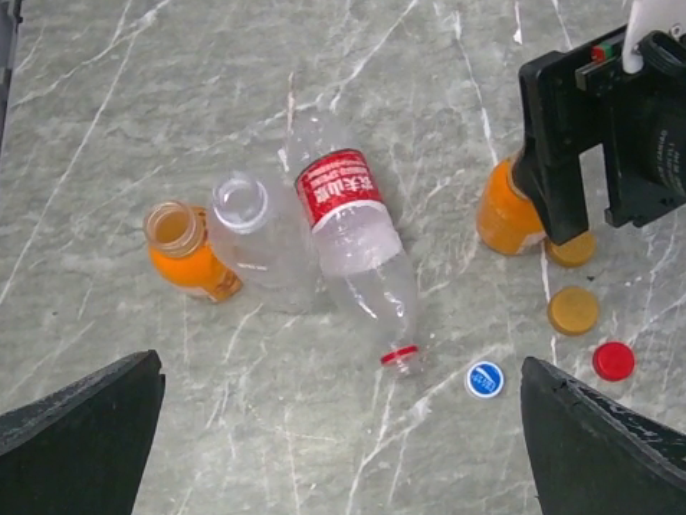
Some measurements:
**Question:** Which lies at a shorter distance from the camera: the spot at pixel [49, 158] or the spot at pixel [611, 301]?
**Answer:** spot at pixel [611, 301]

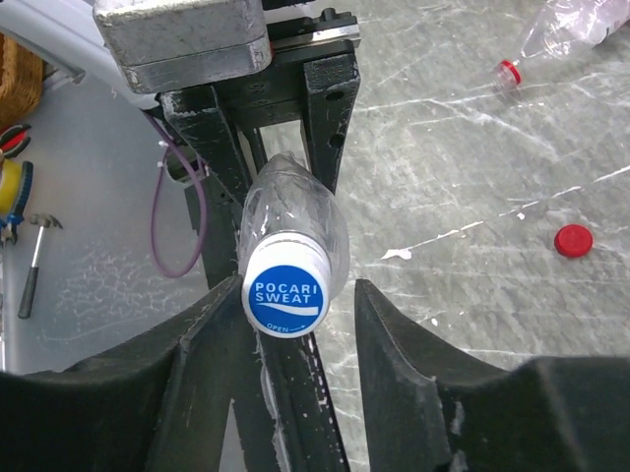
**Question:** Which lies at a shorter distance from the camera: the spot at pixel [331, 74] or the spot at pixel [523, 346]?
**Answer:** spot at pixel [331, 74]

